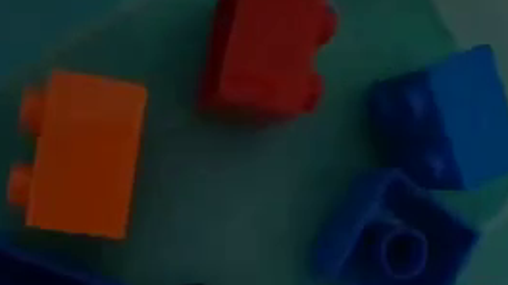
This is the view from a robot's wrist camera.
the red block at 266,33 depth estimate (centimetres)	13
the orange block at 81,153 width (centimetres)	2
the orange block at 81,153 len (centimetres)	3
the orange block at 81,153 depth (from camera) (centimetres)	12
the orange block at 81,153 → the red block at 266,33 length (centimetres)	5
